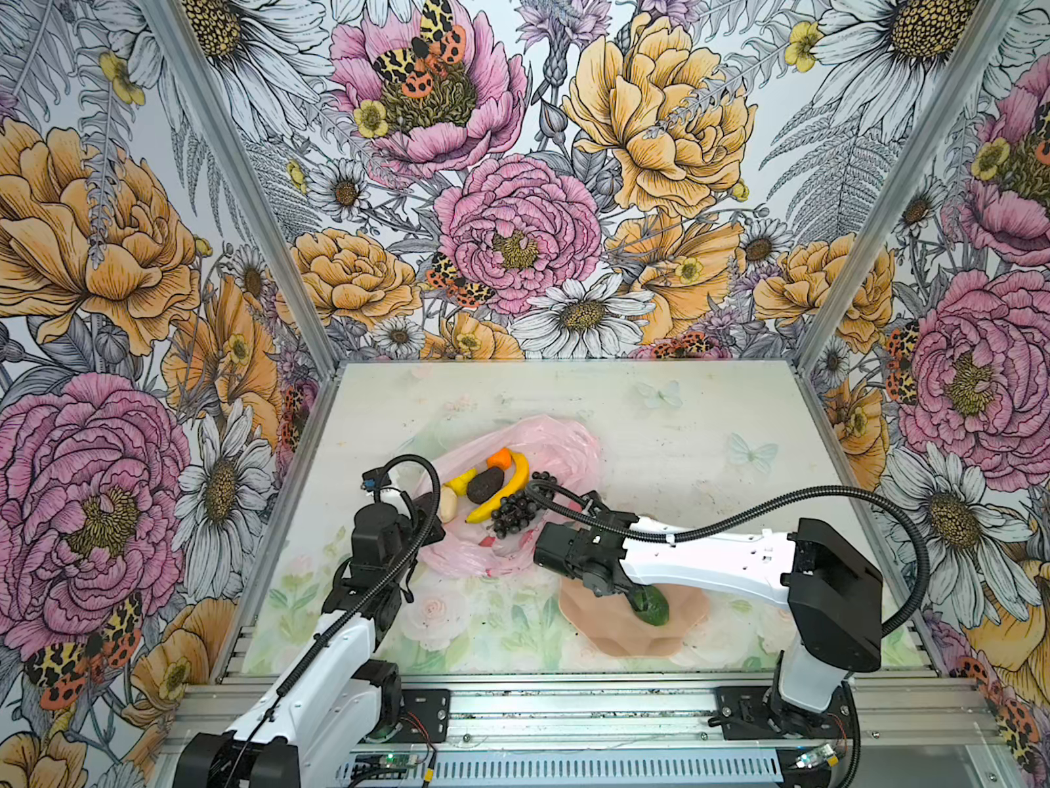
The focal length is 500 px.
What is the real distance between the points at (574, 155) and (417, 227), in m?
0.339
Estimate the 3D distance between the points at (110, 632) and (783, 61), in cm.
127.2
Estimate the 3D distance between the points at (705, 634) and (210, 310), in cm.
99.0
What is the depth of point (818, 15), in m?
0.750
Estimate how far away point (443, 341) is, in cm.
123.4
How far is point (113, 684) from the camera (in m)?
0.652
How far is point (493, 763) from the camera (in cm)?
71.9
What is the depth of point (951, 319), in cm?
83.2
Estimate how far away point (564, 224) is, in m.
1.004
